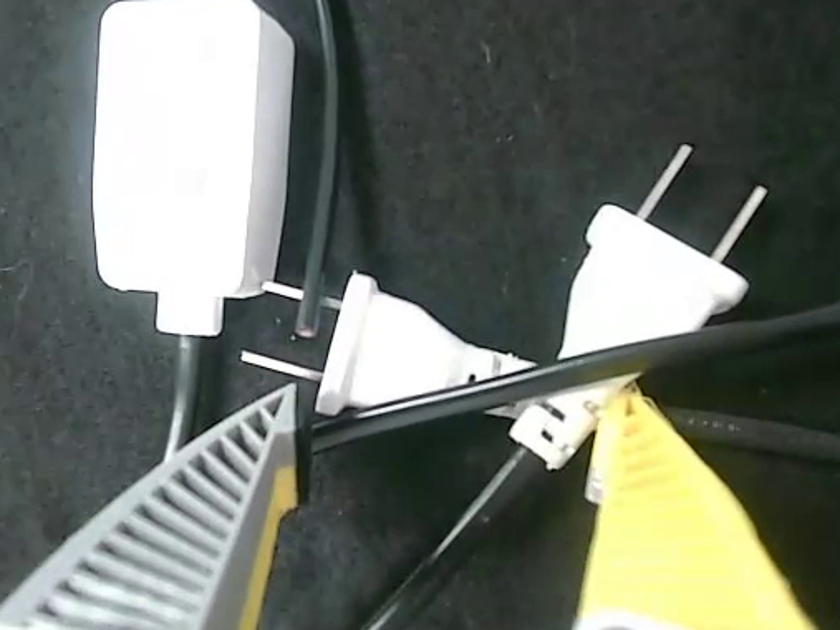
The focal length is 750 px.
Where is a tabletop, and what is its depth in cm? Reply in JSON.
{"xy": [575, 35], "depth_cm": 13.0}
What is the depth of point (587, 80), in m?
0.129
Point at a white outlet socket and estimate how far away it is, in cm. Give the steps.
Position in the image: (191, 145)
Endpoints: (93, 159), (287, 169)
Size in pixels = sqrt((287 - 93)^2 + (169 - 159)^2) = 194 px
Real size ≈ 3.4 cm
Depth = focal length * real size / size in pixels = 750 * 3.4 / 194 = 13.1 cm
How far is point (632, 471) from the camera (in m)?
0.101
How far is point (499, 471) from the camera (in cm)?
12.9
